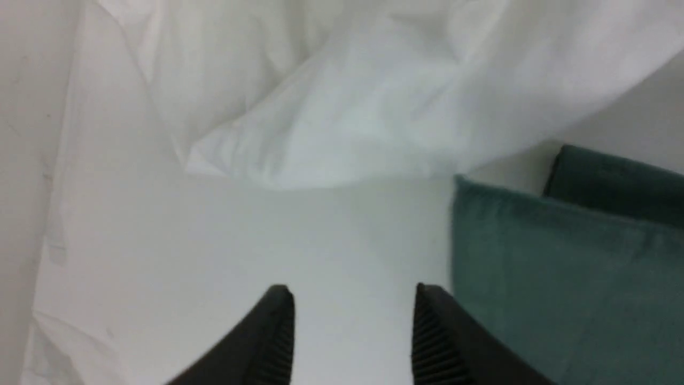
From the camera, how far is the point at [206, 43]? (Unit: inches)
Somewhere near 9.5 in.

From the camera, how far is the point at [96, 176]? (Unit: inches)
Somewhere near 11.5 in.

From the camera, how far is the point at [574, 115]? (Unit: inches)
Somewhere near 7.3 in.

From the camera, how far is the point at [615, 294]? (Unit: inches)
Somewhere near 7.1 in.

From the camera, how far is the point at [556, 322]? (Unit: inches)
Somewhere near 7.4 in.

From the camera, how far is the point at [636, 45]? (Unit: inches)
Somewhere near 6.5 in.

